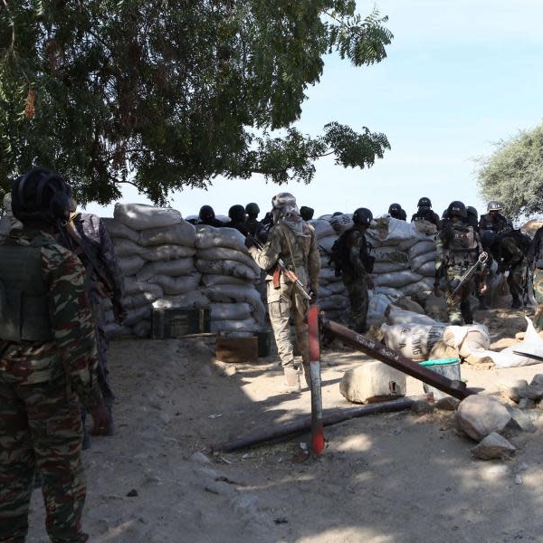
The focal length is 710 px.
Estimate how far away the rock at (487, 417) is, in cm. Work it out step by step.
Edge pixels: (455, 416), (512, 416)
Actual size ≈ 33.2 cm
Size in the image = 512 − 455 = 57 px
Distance = focal length × actual size / size in the image = 710 × 33.2 / 57 = 413.5 cm
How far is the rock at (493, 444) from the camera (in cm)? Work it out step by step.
Edge pixels: (470, 450), (516, 450)
Actual size ≈ 25.2 cm
Size in the image = 516 − 470 = 46 px
Distance = focal length × actual size / size in the image = 710 × 25.2 / 46 = 389.0 cm
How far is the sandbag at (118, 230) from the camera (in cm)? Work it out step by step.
Edge pixels: (101, 219), (139, 241)
Actual size ≈ 45.6 cm
Size in the image = √((139 − 101)² + (241 − 219)²) = 44 px
Distance = focal length × actual size / size in the image = 710 × 45.6 / 44 = 735.8 cm
